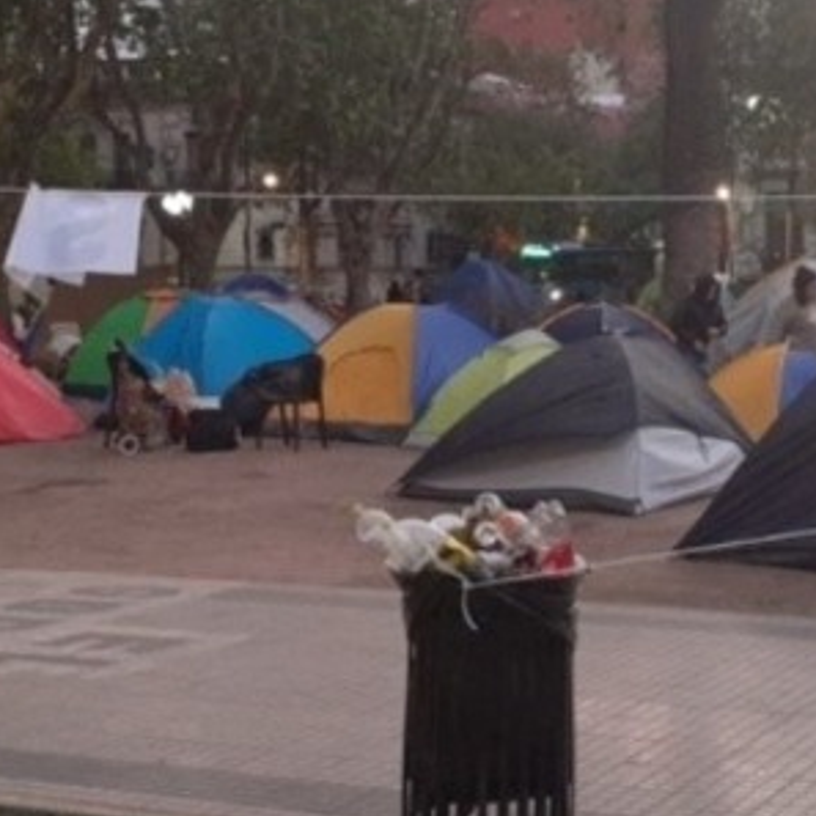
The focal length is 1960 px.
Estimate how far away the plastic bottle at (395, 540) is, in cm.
535.9
